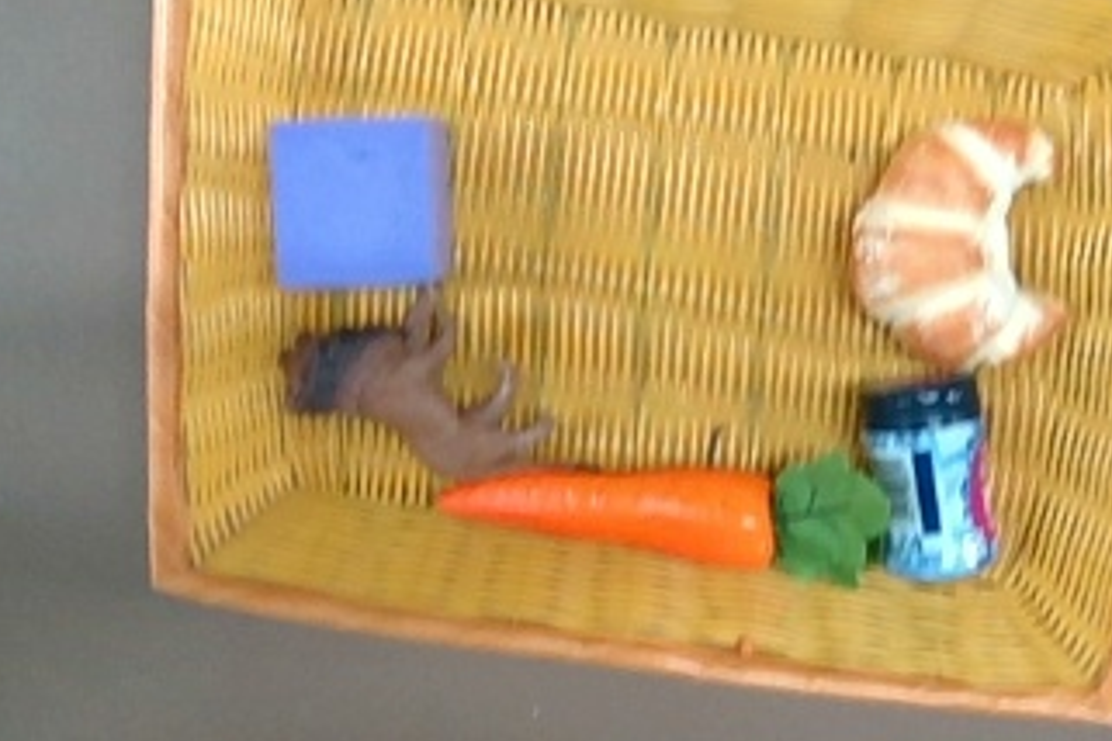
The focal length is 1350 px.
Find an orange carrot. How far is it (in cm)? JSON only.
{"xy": [701, 514], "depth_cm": 55.1}
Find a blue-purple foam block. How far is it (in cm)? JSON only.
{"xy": [362, 185], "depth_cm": 50.0}
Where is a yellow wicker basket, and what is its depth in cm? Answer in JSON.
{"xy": [677, 88], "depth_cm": 54.7}
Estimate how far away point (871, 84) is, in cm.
54.4
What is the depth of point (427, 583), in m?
0.543
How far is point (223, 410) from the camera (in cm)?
54.0
